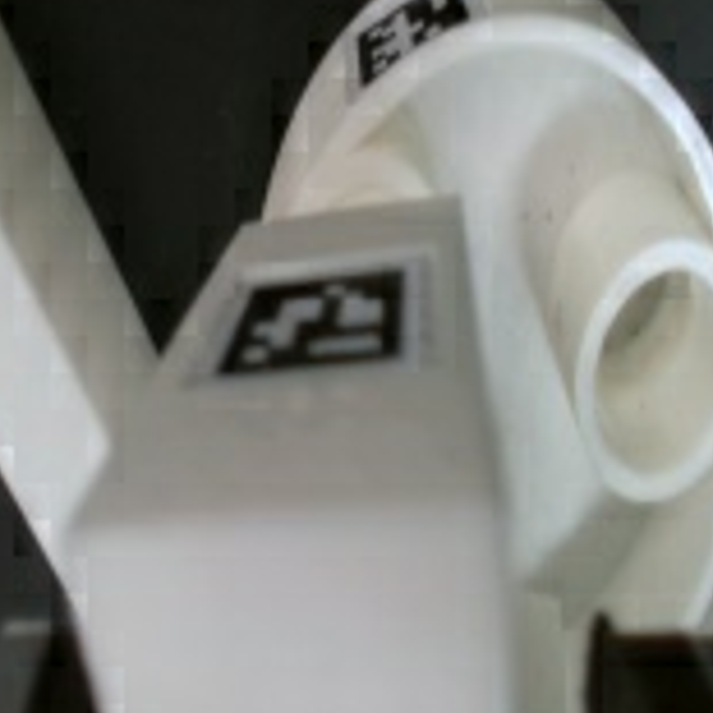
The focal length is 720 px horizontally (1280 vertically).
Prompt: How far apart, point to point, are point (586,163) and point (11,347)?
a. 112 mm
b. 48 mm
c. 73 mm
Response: a. 112 mm

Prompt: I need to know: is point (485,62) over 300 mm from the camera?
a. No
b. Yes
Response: a. No

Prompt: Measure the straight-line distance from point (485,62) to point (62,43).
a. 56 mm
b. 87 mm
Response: b. 87 mm

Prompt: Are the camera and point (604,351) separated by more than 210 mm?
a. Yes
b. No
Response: b. No

